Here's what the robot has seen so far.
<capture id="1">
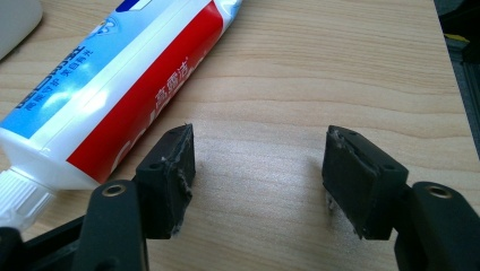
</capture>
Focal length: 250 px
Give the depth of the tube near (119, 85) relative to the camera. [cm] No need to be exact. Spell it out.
Nine centimetres.
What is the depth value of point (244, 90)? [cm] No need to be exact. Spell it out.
Thirteen centimetres.
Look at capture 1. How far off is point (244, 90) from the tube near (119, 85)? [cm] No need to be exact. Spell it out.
Six centimetres.
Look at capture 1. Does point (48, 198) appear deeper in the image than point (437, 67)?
No.
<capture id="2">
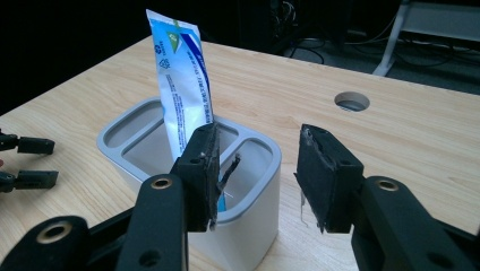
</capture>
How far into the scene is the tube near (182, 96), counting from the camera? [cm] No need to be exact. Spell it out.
Eighteen centimetres.
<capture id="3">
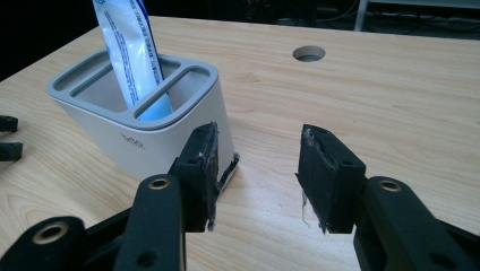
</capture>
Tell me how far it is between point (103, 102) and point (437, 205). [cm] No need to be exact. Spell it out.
Thirty centimetres.
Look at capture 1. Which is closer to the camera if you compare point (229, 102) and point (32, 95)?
Point (32, 95).
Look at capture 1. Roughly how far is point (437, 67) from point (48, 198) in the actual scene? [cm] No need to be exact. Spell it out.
Twenty centimetres.
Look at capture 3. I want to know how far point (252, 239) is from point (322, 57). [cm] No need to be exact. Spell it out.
Thirty-one centimetres.
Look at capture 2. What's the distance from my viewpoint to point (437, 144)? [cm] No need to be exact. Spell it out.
Twenty-nine centimetres.
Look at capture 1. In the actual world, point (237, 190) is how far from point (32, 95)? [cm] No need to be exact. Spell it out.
Eight centimetres.
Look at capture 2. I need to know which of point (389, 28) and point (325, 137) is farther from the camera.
Point (389, 28).
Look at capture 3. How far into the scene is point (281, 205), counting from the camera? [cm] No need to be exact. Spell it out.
Twenty-two centimetres.
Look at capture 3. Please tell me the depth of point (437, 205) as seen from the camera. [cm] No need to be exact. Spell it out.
Twenty centimetres.
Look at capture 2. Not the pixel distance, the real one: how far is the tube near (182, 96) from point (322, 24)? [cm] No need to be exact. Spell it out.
One hundred seventy-five centimetres.
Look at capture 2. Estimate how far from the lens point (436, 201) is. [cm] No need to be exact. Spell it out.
Twenty-five centimetres.
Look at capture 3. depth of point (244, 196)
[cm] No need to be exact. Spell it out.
Twenty-four centimetres.
